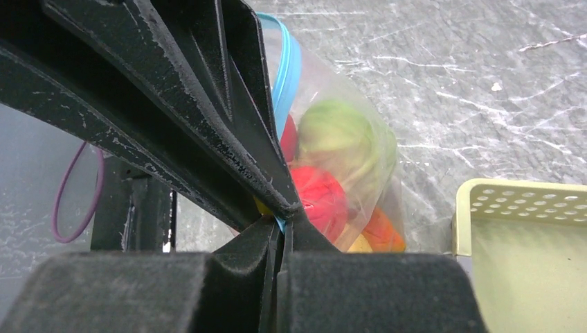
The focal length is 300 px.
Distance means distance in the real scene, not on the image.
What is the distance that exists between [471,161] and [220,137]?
0.335 m

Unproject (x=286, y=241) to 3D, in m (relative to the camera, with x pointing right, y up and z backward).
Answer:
(-0.004, -0.023, -0.090)

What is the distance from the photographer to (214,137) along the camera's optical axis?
8.5 cm

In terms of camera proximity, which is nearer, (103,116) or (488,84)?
(103,116)

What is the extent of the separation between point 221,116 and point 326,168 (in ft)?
0.515

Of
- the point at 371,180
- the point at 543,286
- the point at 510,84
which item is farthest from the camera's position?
the point at 510,84

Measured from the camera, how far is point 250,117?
104mm

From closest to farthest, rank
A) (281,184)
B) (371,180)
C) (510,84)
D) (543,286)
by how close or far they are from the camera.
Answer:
(281,184)
(371,180)
(543,286)
(510,84)

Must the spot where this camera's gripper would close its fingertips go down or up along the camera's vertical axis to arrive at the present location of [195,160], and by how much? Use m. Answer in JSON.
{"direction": "up", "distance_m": 0.020}

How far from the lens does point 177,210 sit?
0.398m

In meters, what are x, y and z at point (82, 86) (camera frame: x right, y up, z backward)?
(-0.055, 0.020, -0.076)

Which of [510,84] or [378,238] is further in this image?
[510,84]

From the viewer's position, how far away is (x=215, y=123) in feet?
0.274

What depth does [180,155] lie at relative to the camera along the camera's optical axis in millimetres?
93

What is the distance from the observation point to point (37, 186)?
0.469m

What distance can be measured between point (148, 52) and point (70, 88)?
0.023 m

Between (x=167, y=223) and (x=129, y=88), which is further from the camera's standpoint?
(x=167, y=223)

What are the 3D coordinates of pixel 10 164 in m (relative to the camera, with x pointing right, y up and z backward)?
(-0.489, 0.002, -0.505)

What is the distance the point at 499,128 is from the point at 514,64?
0.322 feet

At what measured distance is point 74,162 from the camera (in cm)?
46.9

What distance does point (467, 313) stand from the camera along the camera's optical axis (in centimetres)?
3.0

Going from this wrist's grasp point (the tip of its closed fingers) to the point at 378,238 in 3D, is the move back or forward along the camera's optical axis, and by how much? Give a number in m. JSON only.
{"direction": "forward", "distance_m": 0.161}

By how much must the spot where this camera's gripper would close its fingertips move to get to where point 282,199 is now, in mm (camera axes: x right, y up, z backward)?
(0, 7, 48)

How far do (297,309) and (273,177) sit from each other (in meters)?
0.071

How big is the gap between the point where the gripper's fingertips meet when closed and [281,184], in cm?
4.9

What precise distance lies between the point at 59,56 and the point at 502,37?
19.03 inches

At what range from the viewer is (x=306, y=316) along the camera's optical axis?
2.9cm
